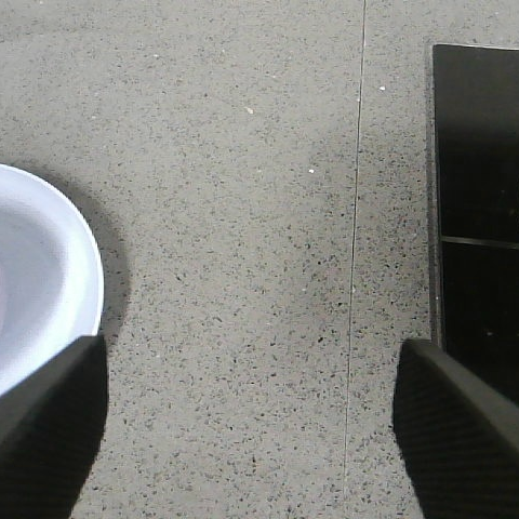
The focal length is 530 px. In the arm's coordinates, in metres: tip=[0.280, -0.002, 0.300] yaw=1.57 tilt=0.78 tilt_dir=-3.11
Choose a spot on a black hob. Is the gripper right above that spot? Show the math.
Black hob: at (492, 92)
Where the gripper would land: (260, 438)
Offset right in the image ≈ 0.194 m
Offset up in the image ≈ 0.278 m
Image right, in the arm's axes = (cos(yaw), sin(yaw)) = (cos(1.57), sin(1.57)) = (0.001, 1.000)
Image up, in the arm's axes = (-sin(yaw), cos(yaw)) = (-1.000, 0.001)
Move = offset right × image right + offset up × image up = 0.194 × (0.001, 1.000) + 0.278 × (-1.000, 0.001) = (-0.278, 0.194) m
New position = tip + move = (0.280, -0.002) + (-0.278, 0.194) = (0.002, 0.192) m
Distance to move = √((-0.278)² + 0.194²) = 0.339 m
Lined up (within 0.02 m)? 0.339 ≥ 0.02, so no
